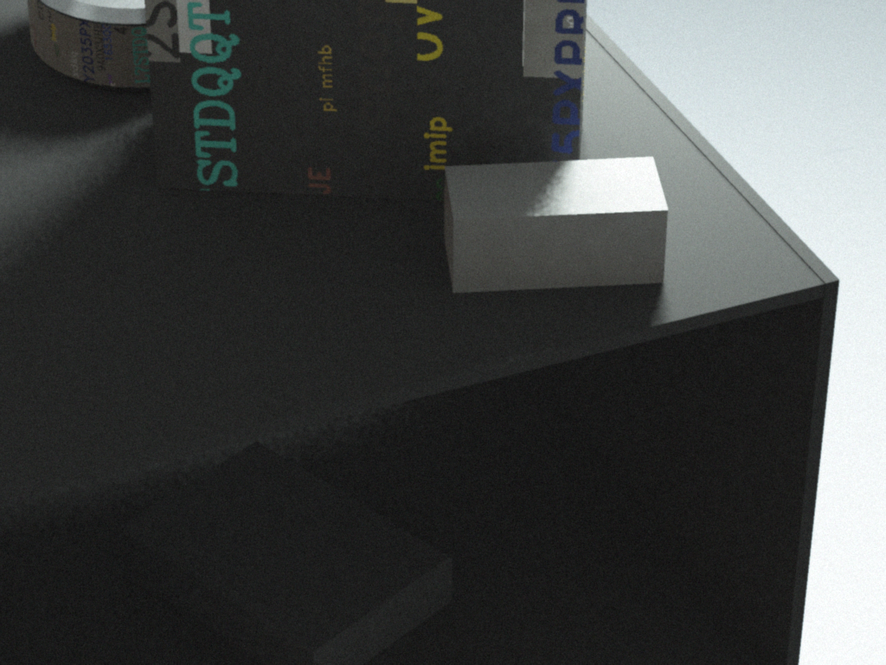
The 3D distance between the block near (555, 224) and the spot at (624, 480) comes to twenty-four centimetres.
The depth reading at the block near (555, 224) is eighty-seven centimetres.
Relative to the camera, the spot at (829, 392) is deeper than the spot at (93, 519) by sixty-eight centimetres.
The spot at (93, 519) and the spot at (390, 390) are twenty-seven centimetres apart.
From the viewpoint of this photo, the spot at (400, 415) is one hundred thirteen centimetres away.
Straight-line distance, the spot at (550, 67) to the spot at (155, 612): twenty-eight centimetres.
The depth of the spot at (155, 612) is one hundred three centimetres.
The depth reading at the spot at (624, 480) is one hundred nine centimetres.
